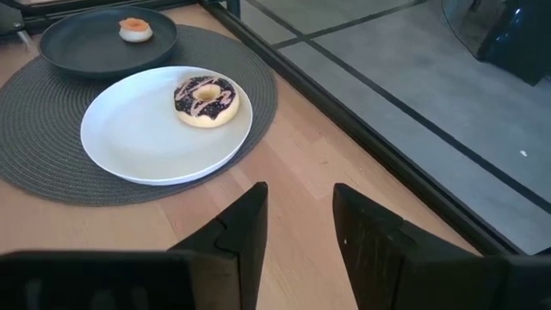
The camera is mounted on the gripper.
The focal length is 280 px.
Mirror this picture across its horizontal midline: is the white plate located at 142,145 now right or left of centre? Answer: left
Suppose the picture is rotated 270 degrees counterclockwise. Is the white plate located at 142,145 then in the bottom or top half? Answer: top
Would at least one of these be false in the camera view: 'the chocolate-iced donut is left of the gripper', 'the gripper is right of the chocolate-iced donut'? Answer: no
